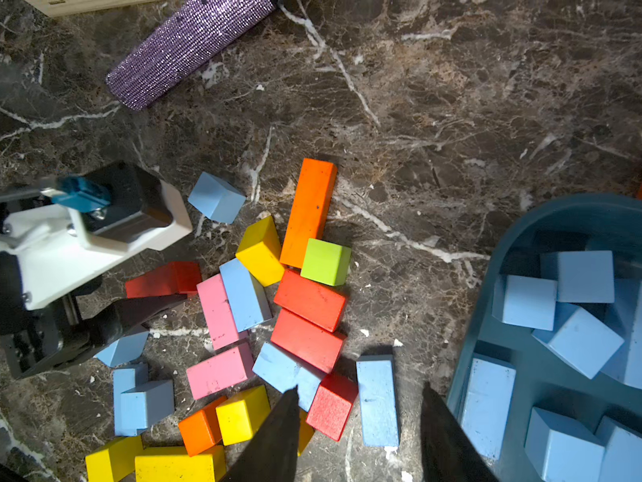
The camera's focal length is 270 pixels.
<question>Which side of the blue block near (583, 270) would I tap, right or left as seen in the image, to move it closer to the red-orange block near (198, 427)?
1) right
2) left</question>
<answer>1</answer>
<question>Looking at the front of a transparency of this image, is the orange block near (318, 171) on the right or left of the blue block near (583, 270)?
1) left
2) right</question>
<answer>1</answer>
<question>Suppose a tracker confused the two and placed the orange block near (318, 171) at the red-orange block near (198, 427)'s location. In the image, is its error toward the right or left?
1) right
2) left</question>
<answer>2</answer>
